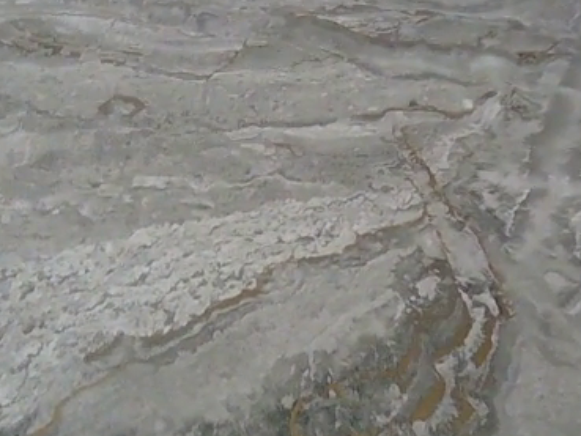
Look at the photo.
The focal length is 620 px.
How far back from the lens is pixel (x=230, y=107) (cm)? 22.0 cm
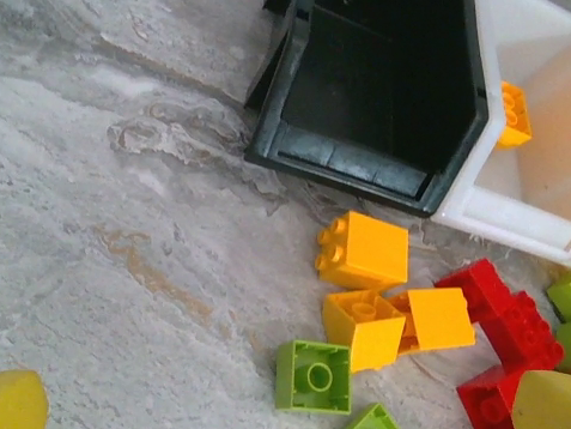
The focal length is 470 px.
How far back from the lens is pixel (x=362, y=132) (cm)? 32.5 cm
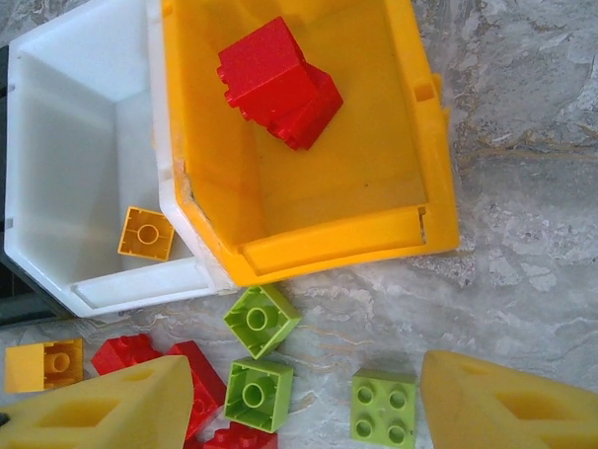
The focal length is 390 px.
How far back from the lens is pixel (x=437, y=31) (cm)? 23.0 cm
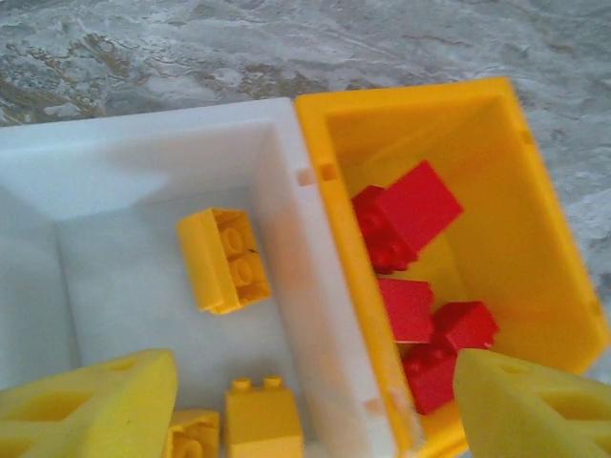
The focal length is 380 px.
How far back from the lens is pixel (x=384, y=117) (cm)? 17.4 cm
